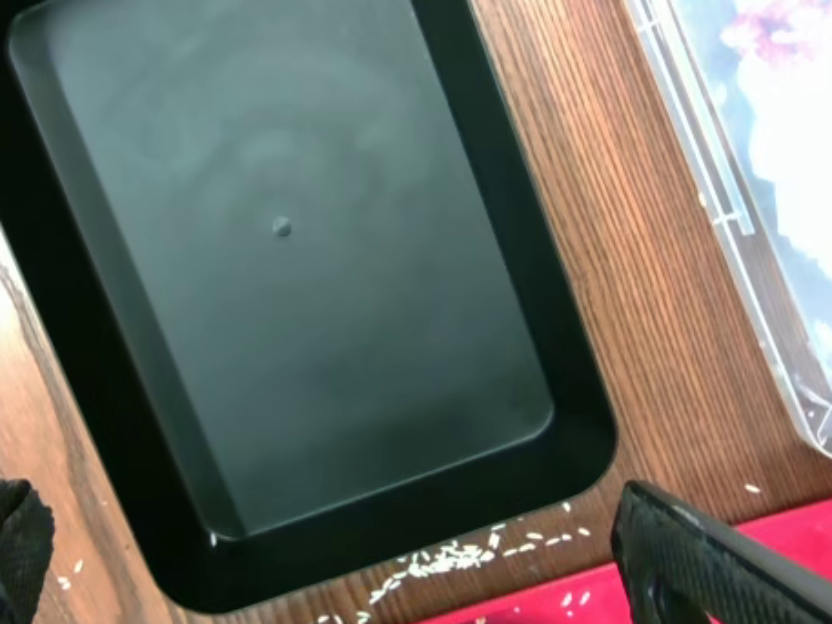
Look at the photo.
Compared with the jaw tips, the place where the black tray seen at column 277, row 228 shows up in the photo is higher.
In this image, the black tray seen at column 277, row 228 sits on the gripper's left.
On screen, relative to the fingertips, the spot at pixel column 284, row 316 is higher.
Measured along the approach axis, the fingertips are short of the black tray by 17.3 centimetres.
